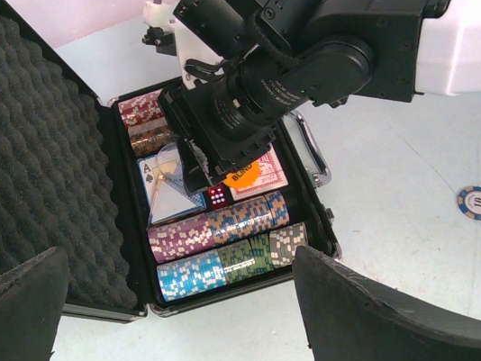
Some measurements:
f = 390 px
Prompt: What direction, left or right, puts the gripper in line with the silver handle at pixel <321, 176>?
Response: Right.

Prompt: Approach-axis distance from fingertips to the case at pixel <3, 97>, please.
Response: 19.5 centimetres.

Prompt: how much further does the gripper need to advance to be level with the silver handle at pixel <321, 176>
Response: 24.1 centimetres.

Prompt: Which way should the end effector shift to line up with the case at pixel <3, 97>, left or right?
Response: Left.

